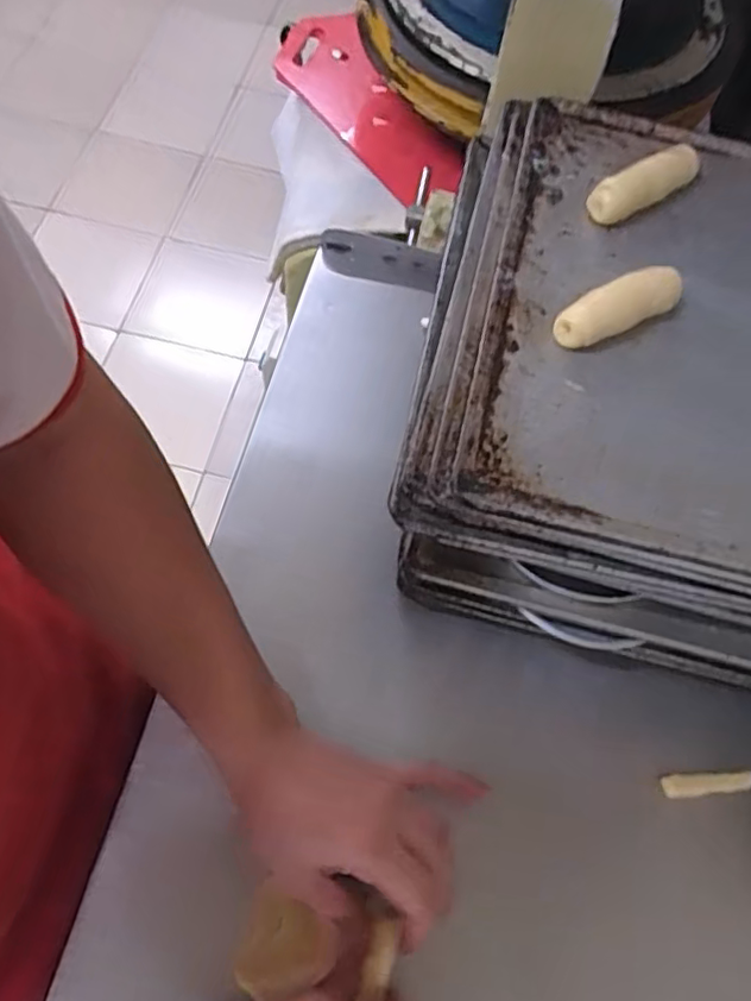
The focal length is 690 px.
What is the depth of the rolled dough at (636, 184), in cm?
46.1
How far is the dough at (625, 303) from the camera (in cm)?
42.1
